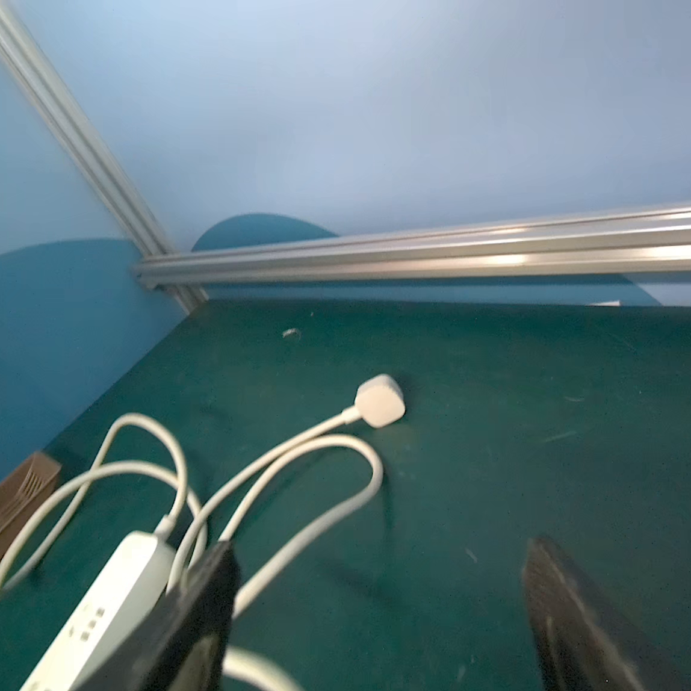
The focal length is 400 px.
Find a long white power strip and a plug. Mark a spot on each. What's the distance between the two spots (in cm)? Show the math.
Long white power strip: at (121, 595), depth ~ 27.6 cm
Plug: at (378, 402), depth ~ 32.5 cm
Gap across the image ~ 21.2 cm
Depth gap = 32.5 - 27.6 = 4.9 cm
Straight-line distance = sqrt(gap across the image**2 + depth gap**2) = sqrt(21.2**2 + 4.9**2) = 21.8 cm
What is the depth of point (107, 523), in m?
0.369
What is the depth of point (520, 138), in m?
0.314
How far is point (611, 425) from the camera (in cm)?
26.3
